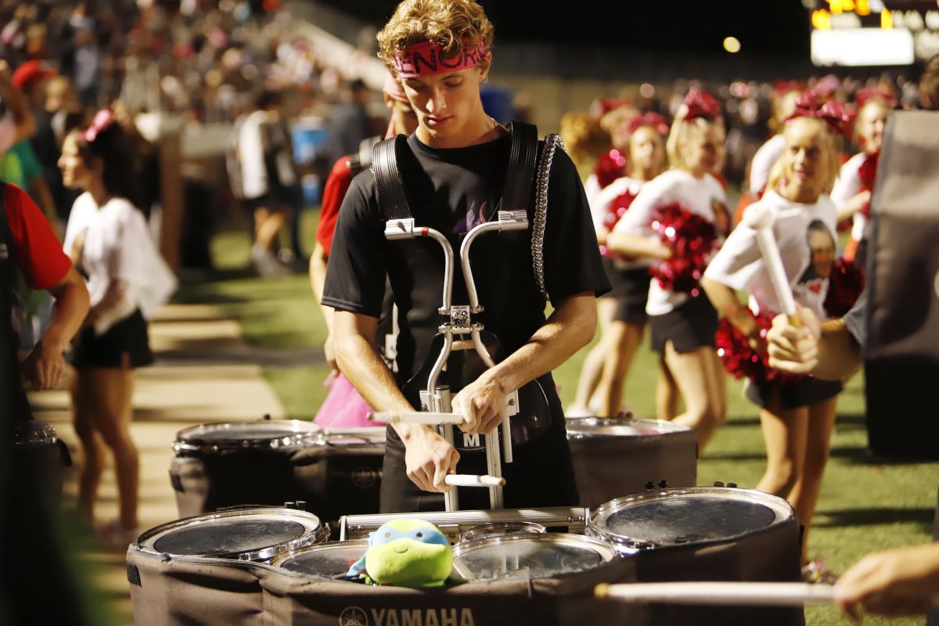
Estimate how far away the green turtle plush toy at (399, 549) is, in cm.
239.6
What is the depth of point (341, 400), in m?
4.254
